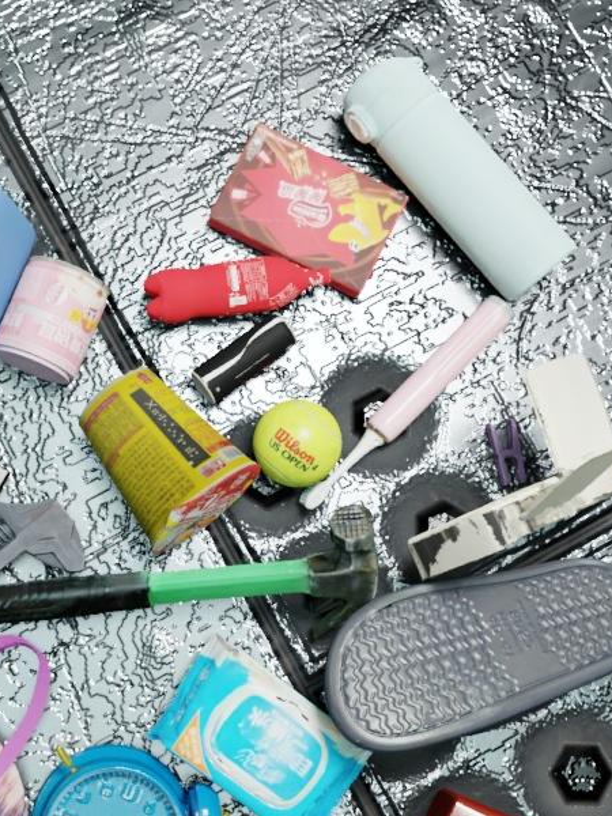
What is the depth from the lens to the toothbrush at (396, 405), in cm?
95.3
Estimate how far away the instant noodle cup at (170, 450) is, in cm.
91.3
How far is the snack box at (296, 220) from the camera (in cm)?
97.4
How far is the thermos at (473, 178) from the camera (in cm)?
96.0
